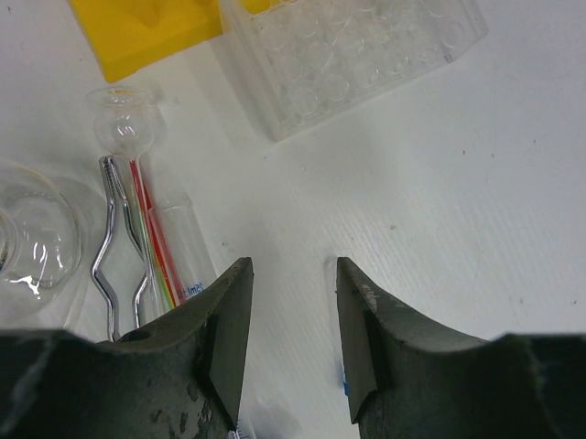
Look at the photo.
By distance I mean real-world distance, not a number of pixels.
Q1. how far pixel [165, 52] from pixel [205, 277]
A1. Roughly 0.136 m.

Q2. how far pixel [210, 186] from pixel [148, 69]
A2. Roughly 0.079 m.

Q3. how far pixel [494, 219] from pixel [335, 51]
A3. Roughly 0.152 m.

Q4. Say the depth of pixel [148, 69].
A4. I'd say 0.212 m.

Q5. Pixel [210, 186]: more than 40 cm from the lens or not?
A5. no

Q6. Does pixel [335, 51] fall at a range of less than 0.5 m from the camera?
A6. yes

